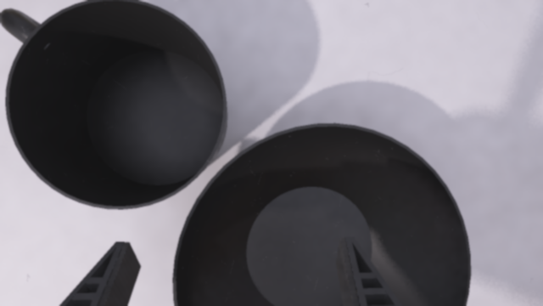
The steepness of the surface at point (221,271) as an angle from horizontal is 43 degrees.
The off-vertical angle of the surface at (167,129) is 90 degrees.
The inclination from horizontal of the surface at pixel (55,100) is 90 degrees.
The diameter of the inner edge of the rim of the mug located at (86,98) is 8.3 cm.
